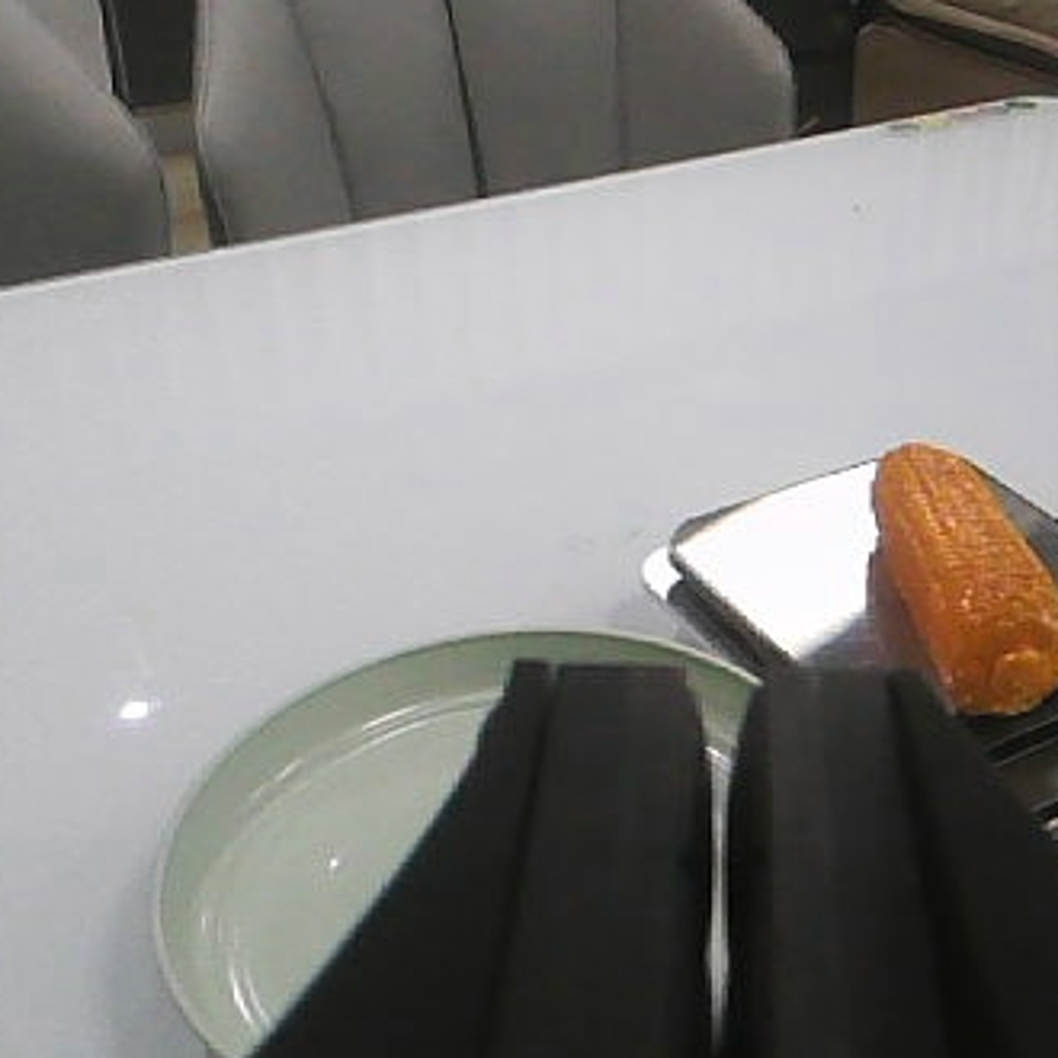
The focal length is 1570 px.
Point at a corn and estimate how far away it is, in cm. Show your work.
Location: (982, 594)
Opposite edges: (906, 604), (1031, 545)
Apparent size = sqrt((1031 - 906)^2 + (604 - 545)^2) = 138 px
True size: about 4.3 cm
Depth = focal length * true size / apparent size = 1570 * 4.3 / 138 = 48.9 cm
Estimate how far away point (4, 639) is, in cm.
57.5
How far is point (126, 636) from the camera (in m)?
0.577
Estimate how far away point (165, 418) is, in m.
0.726
